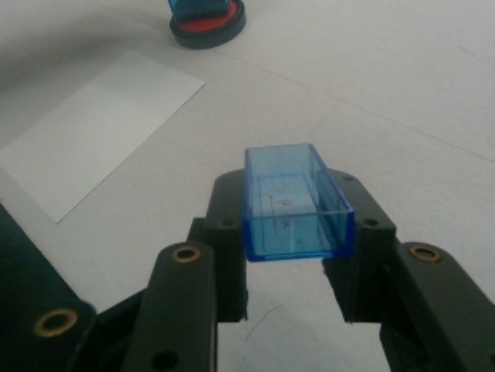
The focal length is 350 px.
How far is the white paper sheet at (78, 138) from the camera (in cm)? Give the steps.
Real size: about 14.4 cm
Opposite edges: (25, 189), (158, 64)
Apparent size = sqrt((158 - 25)^2 + (189 - 64)^2) = 183 px
Distance = focal length * real size / apparent size = 350 * 14.4 / 183 = 27.5 cm
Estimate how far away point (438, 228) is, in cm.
17.8
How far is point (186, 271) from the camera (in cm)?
6.6
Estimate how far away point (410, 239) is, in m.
0.18
